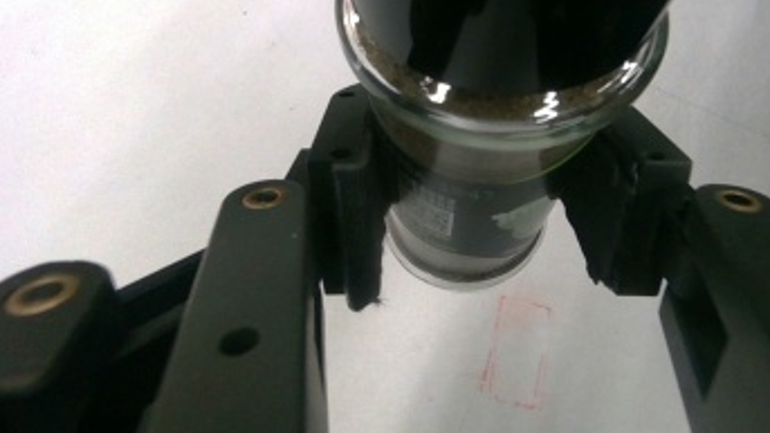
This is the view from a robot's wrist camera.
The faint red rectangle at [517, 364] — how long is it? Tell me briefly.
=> Around 1.7 inches long.
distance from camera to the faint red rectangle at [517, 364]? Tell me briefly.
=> Roughly 8.2 inches.
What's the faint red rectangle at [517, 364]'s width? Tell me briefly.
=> About 1.0 inches across.
